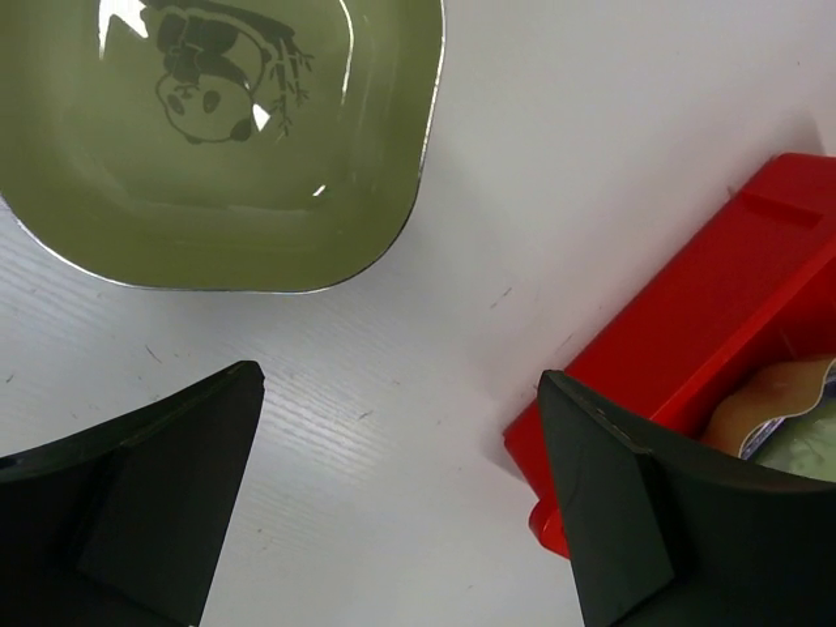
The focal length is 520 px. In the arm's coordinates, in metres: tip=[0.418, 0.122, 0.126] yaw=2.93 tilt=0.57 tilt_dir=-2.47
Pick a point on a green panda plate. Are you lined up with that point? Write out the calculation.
Green panda plate: pixel (196, 144)
Spot straight below the gripper: (337, 286)
Offset right in the image: about -0.045 m
Offset up in the image: about 0.054 m
Image right, in the arm's axes = (cos(yaw), sin(yaw)) = (cos(2.93), sin(2.93)) = (-0.978, 0.210)
Image up, in the arm's axes = (-sin(yaw), cos(yaw)) = (-0.210, -0.978)
Move = offset right * image right + offset up * image up = -0.045 * (-0.978, 0.210) + 0.054 * (-0.210, -0.978) = (0.033, -0.062) m
Target = tip + move = (0.418, 0.122) + (0.033, -0.062) = (0.451, 0.060) m
Distance to move = sqrt(0.033^2 + (-0.062)^2) = 0.070 m
Lined up (within 0.02 m)? 0.070 >= 0.02, so no
